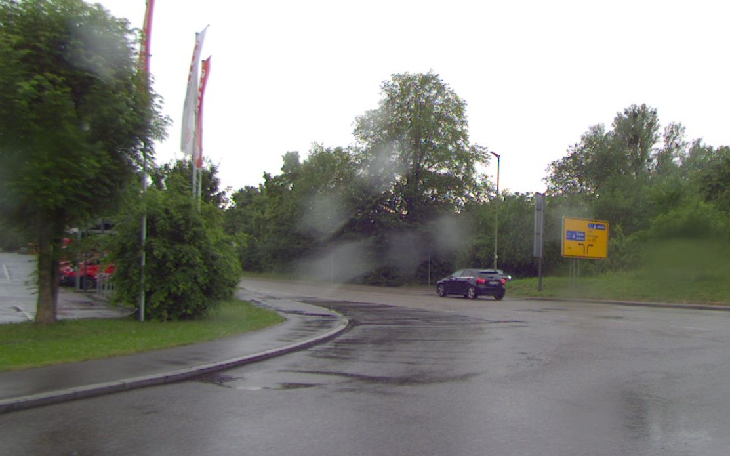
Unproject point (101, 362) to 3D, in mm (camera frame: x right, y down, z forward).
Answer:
(-3273, 1618, 8271)

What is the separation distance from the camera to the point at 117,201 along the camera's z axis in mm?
13385

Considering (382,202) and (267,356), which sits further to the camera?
(382,202)

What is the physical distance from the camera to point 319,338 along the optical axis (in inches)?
474

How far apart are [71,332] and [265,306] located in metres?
7.72

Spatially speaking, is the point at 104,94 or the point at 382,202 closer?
the point at 104,94

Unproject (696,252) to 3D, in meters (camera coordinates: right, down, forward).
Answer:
(17.60, 1.21, 32.96)

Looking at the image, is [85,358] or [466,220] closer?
[85,358]

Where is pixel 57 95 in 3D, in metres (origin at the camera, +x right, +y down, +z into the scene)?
(-5.14, -2.13, 11.47)

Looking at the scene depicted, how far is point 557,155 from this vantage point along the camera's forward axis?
62.1 meters

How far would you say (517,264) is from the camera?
65585 millimetres

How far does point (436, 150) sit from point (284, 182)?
18.5 metres

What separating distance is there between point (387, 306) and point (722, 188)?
32387 millimetres

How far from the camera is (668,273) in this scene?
30243 mm

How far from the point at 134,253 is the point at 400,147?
34.9 meters

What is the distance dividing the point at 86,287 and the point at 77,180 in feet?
66.5

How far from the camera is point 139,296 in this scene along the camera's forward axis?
14551 millimetres

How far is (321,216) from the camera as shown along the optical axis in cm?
5080

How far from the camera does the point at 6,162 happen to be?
11148 millimetres

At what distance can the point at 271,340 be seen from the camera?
35.3 ft

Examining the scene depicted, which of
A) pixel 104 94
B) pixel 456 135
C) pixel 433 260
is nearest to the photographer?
pixel 104 94

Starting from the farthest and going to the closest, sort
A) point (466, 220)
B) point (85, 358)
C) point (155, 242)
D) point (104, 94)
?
point (466, 220), point (155, 242), point (104, 94), point (85, 358)

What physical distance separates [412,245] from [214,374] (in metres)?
40.9
